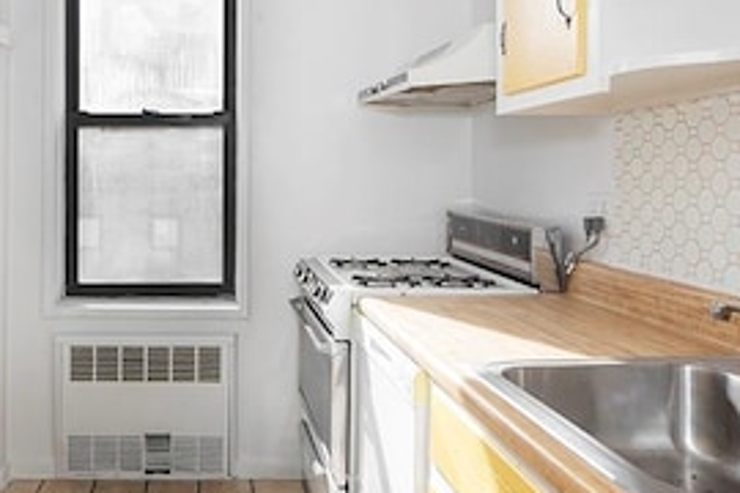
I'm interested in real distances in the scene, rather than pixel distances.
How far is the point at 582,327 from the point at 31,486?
2.33m

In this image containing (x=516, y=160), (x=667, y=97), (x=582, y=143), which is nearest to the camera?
(x=667, y=97)

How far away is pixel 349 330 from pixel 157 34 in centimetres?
170

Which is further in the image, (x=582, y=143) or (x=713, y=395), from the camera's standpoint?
(x=582, y=143)

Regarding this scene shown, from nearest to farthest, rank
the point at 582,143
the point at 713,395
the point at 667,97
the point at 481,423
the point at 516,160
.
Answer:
the point at 481,423 < the point at 713,395 < the point at 667,97 < the point at 582,143 < the point at 516,160

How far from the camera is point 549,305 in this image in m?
2.37

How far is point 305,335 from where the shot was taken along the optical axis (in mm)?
3077

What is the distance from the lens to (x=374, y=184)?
11.3 ft

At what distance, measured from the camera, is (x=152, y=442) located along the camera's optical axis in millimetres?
3263

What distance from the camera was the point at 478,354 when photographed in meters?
1.66

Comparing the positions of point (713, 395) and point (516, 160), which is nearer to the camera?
point (713, 395)

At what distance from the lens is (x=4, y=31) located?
115 inches

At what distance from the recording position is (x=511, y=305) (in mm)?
2348

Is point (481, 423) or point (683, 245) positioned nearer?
point (481, 423)

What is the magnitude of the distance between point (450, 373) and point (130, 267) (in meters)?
2.18

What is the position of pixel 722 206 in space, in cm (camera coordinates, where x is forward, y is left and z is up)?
(191, -74, 9)

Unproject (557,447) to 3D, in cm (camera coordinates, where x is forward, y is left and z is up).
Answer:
(115, -24, -27)

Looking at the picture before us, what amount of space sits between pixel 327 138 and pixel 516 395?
7.15ft

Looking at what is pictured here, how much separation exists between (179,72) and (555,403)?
7.70 ft

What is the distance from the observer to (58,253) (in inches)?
125

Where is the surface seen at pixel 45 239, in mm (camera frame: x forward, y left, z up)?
(3139, 1375, 28)

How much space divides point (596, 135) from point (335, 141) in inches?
48.4

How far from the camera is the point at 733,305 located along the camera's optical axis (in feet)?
5.59
